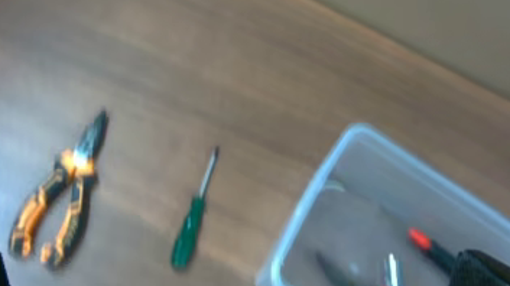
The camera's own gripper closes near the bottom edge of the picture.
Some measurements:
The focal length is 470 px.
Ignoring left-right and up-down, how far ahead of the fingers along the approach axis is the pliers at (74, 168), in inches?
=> 12.5 inches
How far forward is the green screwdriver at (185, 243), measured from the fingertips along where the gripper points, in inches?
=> 11.1 inches
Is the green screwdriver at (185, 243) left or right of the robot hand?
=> left
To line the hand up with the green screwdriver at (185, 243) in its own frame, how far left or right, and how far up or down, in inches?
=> left 1.9 inches / down 9.8 inches
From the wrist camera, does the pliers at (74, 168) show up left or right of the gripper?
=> left
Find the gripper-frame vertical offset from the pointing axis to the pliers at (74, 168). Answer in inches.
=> down 7.3 inches
